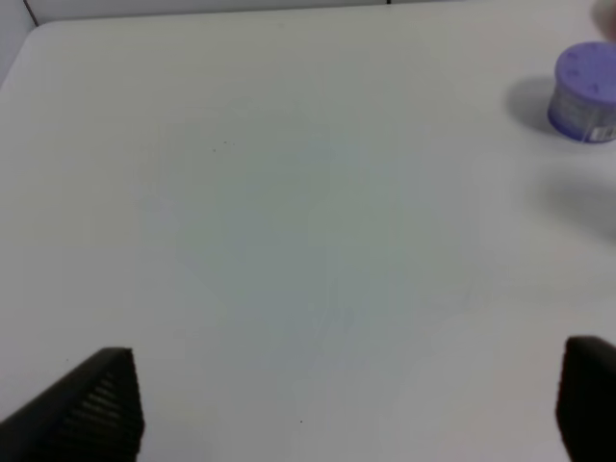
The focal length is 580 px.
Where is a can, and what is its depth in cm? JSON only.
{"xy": [582, 105], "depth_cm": 47.5}
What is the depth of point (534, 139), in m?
0.510
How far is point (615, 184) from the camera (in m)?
0.470
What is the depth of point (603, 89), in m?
0.470
